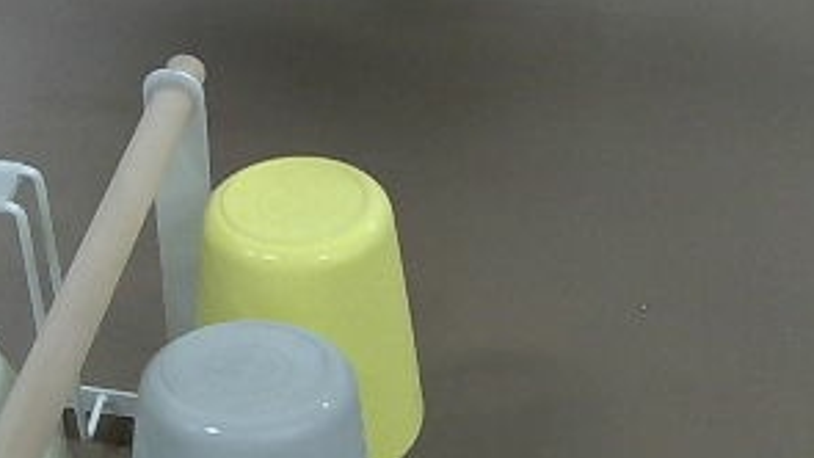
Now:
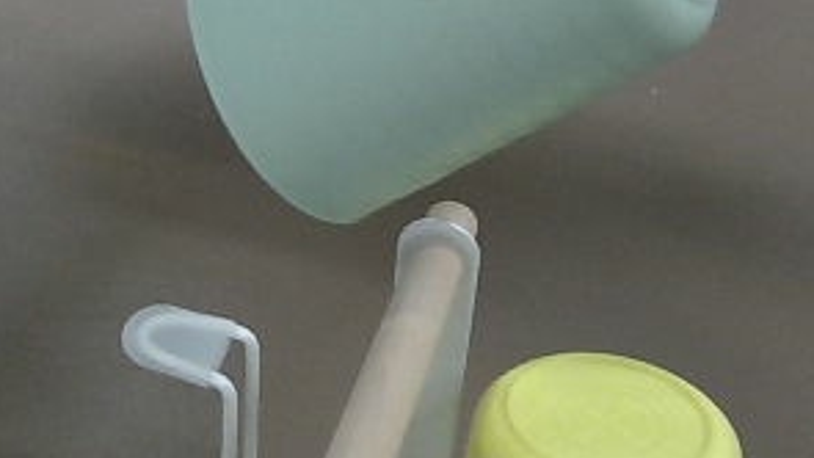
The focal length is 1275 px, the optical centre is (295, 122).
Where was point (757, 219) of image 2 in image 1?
[514, 39]
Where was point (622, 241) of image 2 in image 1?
[399, 69]
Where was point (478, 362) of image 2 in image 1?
hidden
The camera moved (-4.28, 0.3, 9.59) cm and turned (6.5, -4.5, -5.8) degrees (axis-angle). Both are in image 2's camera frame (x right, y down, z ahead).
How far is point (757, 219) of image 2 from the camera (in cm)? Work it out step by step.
Same point in image 1: (514, 39)
Lens distortion: small
Without the rotation = (514, 39) rotated by (-6.5, 4.5, 5.8) degrees = (619, 212)
Shift in x = 619 − 757 = -138 px
Pixels from centre = 619 − 295 = 324 px
Depth = (focal length × move right − pixels from centre × move ahead) / shift = (1275 × (-4.28) − 324 × 9.59) / (-138) = (-5457 − 3107.16) / (-138) = -8564.16 / (-138) = 62.1 cm
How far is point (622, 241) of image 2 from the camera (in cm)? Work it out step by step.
Same point in image 1: (399, 69)
Lens distortion: small
Without the rotation = (399, 69) rotated by (-6.5, 4.5, 5.8) degrees = (498, 230)
Shift in x = 498 − 622 = -124 px
Pixels from centre = 498 − 295 = 203 px
Depth = (focal length × move right − pixels from centre × move ahead) / shift = (1275 × (-4.28) − 203 × 9.59) / (-124) = (-5457 − 1946.77) / (-124) = -7403.77 / (-124) = 59.7 cm
